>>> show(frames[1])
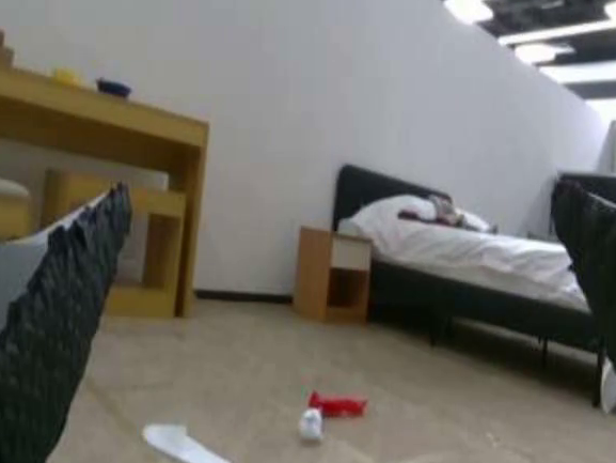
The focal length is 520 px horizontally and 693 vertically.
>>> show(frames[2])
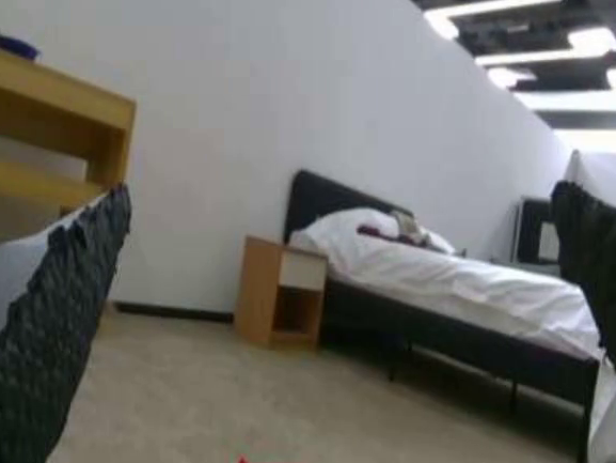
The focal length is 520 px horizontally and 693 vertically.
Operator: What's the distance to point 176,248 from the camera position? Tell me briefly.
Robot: Depth: 2.8m.
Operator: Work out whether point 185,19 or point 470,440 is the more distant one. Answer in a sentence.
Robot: I'd go with point 185,19.
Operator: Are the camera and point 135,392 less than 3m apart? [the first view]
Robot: Yes
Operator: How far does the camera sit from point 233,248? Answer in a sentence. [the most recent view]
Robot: It's roughly 3.1m from the lens.
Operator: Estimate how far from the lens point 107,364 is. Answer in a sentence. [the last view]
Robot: Point 107,364 sits about 1.8m away.
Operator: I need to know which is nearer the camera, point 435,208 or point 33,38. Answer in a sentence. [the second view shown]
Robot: That would be point 33,38.
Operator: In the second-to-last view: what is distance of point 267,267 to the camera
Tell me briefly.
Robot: 3.5m from the camera.
